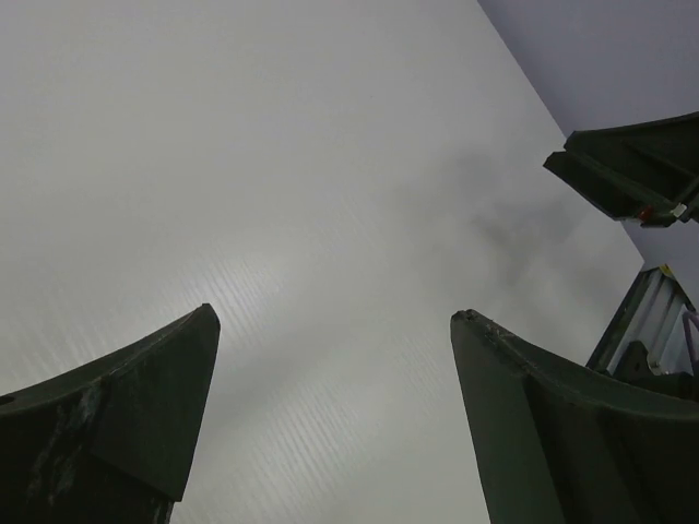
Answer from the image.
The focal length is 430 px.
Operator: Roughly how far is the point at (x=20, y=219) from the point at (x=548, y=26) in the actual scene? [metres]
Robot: 0.701
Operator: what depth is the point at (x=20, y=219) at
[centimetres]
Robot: 22.0
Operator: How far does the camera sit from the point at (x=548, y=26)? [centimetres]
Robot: 62.7
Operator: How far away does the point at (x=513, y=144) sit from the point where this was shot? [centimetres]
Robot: 54.4
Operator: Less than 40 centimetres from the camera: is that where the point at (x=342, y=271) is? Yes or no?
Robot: yes
